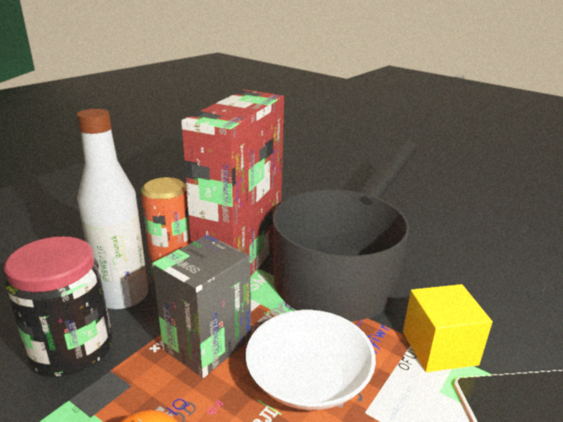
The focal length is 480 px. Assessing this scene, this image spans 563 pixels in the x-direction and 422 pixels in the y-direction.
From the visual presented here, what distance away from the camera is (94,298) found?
18.86 inches

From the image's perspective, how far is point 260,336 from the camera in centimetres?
50.6

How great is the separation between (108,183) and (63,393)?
21.2 cm

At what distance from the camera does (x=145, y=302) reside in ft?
1.962

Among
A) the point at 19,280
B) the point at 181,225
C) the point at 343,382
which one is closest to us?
the point at 19,280

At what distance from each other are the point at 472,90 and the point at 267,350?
141.2 centimetres

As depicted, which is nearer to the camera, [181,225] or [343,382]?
[343,382]

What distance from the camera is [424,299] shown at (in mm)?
511

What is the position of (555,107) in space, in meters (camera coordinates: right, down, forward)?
(0.861, -0.325, 1.456)

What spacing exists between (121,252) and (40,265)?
0.106 m

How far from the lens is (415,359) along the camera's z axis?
0.519 meters

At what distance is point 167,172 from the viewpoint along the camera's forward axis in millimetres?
937

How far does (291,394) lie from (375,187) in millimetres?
320

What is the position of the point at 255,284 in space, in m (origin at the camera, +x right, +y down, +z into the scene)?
(-0.034, 0.096, 0.633)

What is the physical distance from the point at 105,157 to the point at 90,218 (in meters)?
0.069

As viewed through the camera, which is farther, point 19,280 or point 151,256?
point 151,256

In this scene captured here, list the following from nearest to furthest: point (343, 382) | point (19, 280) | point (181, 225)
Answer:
point (19, 280)
point (343, 382)
point (181, 225)

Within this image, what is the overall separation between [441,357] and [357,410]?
0.355 ft

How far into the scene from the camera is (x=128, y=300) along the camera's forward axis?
0.586m

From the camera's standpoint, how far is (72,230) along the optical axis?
2.435 feet

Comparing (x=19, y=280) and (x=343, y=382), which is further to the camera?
(x=343, y=382)

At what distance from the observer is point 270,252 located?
69.8 centimetres

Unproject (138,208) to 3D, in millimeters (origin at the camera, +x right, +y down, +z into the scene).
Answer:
(-235, -3, 807)
